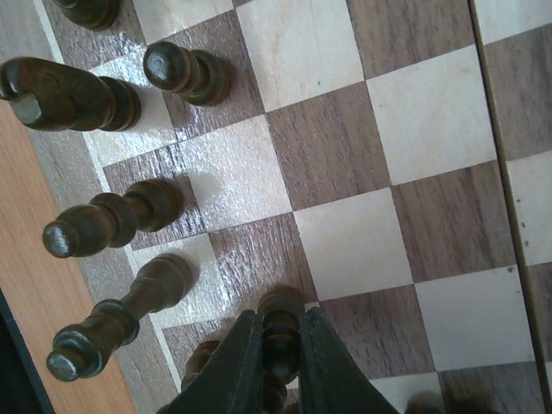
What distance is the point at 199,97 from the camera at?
0.093 meters
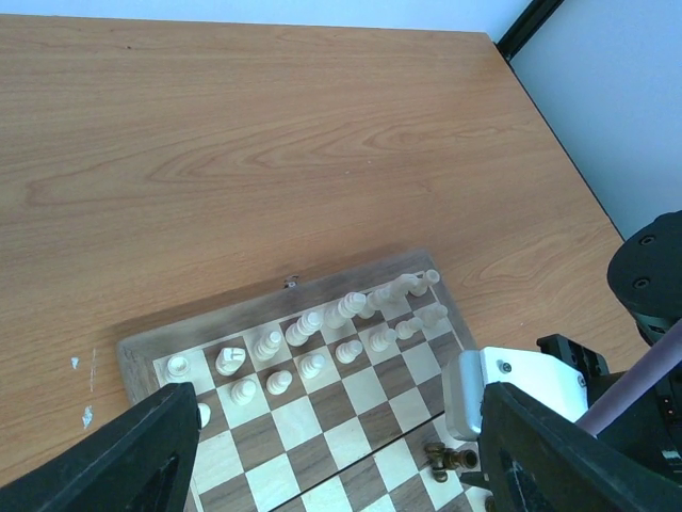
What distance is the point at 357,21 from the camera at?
0.576 meters
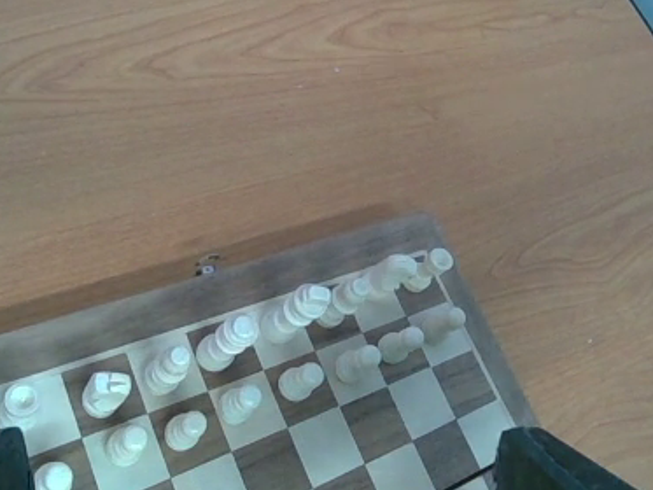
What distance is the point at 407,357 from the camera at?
0.375 meters
